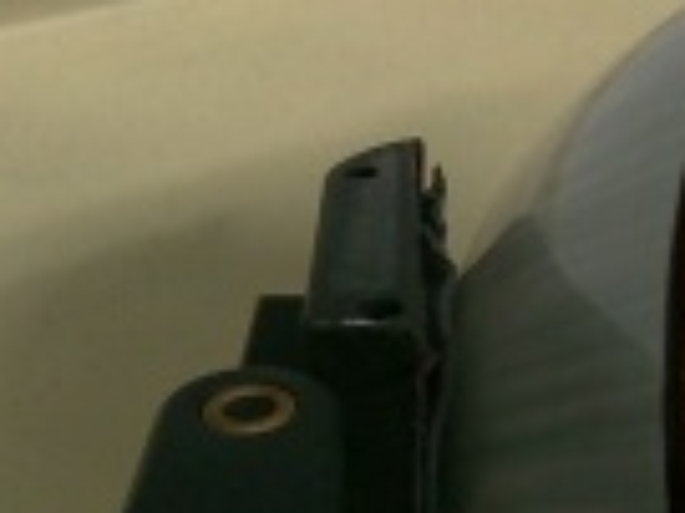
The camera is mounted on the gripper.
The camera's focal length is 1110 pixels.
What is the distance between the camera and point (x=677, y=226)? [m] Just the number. 0.077
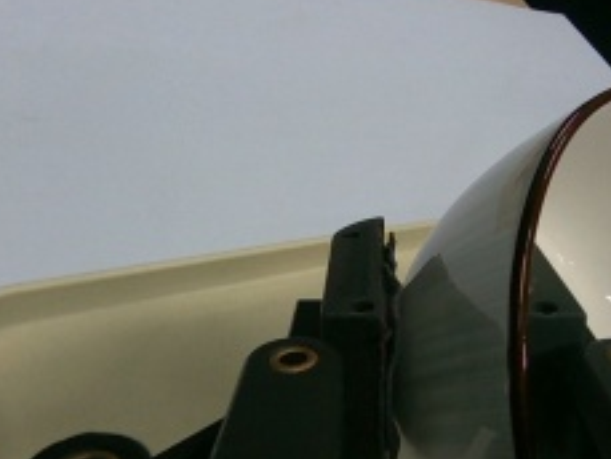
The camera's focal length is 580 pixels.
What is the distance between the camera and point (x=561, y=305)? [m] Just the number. 0.079
